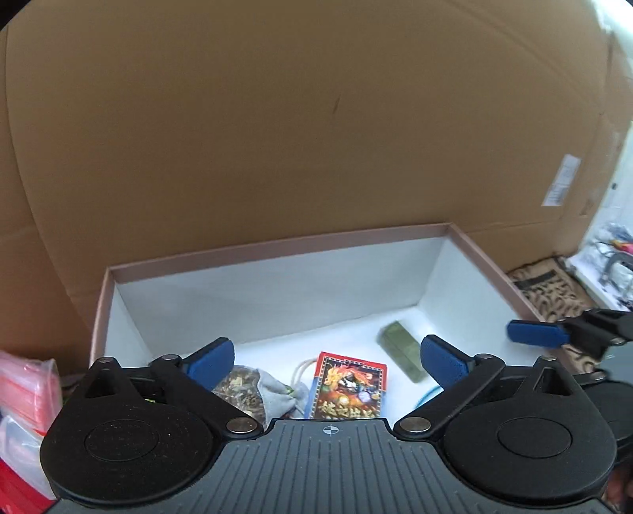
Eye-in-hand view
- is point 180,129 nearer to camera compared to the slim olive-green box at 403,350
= yes
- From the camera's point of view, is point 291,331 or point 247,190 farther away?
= point 291,331
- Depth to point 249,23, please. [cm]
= 11.2
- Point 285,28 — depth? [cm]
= 12.0
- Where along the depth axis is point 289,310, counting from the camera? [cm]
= 25.8
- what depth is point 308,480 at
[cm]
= 4.3
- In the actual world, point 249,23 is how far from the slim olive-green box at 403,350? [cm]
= 28.0
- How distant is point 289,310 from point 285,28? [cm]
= 21.8
